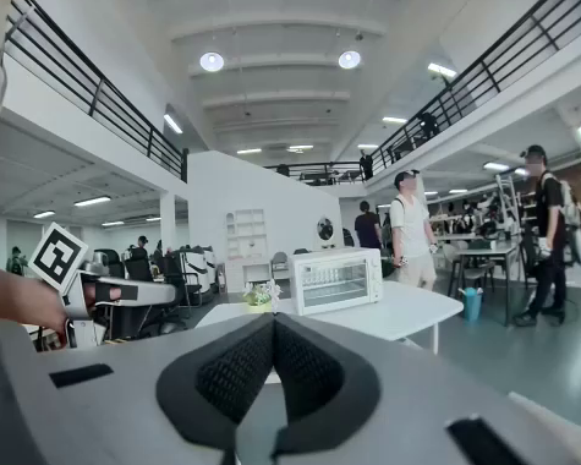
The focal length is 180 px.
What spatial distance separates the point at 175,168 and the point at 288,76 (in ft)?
15.063

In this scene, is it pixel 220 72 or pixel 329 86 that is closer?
pixel 220 72

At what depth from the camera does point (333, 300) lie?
32.94 inches

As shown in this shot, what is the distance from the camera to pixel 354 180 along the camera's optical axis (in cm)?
675.1

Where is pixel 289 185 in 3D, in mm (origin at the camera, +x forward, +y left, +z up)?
(4654, 23, 1211)

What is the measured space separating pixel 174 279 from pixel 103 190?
3168 millimetres

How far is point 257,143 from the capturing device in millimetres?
8212

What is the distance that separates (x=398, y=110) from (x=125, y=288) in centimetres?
833.3

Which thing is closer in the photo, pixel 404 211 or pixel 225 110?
pixel 404 211

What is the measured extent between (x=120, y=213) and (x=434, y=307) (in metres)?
7.861

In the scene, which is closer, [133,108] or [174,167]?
[133,108]

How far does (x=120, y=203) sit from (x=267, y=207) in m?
4.301

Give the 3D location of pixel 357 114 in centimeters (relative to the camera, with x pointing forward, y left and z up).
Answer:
(595.8, -255.7, 431.3)

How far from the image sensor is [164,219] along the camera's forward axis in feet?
11.296

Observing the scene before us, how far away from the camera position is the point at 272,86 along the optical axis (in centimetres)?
521.0

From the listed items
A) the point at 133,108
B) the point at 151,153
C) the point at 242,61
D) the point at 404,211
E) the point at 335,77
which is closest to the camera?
the point at 404,211

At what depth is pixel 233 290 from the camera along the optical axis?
3896 mm

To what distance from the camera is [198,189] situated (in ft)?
14.412

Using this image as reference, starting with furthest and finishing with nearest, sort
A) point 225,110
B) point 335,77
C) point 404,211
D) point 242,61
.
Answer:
point 225,110
point 335,77
point 242,61
point 404,211

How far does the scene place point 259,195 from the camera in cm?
451.7

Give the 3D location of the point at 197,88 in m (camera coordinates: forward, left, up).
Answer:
(4.735, 3.037, 4.836)

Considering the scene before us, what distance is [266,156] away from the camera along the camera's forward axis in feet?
28.761

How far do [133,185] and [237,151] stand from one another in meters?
5.677
